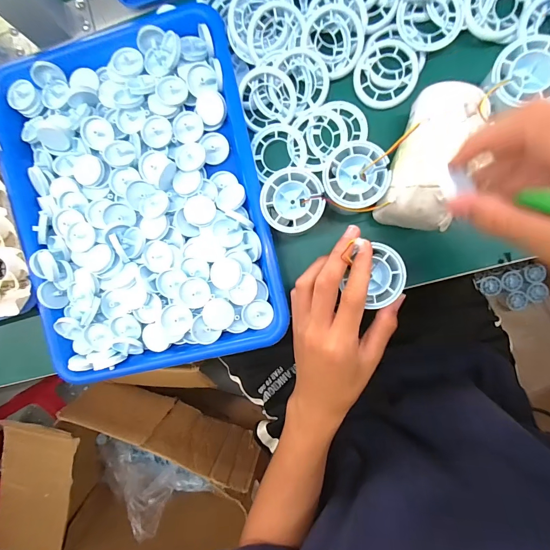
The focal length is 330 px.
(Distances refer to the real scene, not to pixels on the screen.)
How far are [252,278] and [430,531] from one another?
0.246 m

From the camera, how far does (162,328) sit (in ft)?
1.039

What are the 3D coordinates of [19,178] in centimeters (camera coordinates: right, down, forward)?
(-26.6, -10.1, 33.8)

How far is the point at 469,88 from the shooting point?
0.263 m

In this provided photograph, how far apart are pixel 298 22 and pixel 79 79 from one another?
227 mm

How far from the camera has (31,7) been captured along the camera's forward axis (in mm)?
309

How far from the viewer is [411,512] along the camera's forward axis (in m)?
0.268

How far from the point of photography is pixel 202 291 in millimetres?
319

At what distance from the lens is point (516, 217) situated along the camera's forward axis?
18.3cm

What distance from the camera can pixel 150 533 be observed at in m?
0.776

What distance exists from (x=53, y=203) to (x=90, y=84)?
0.419 feet

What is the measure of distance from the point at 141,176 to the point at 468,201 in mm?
286

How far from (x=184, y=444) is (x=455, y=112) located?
77.6 cm

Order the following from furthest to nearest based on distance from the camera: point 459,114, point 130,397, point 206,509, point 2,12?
point 206,509 > point 130,397 > point 2,12 > point 459,114

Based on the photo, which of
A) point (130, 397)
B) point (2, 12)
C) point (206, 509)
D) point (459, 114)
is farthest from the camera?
point (206, 509)

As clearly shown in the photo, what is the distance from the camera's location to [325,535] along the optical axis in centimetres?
29.5

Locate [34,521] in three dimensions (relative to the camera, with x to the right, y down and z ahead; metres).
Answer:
(-0.563, 0.577, 0.740)

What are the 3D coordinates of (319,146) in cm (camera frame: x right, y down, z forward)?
(4.4, -12.7, 33.0)

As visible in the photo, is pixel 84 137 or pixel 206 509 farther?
pixel 206 509

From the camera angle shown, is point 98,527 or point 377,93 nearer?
point 377,93

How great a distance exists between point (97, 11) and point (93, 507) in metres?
1.157

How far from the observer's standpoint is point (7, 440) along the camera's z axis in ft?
2.429

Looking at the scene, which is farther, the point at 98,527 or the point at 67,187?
the point at 98,527
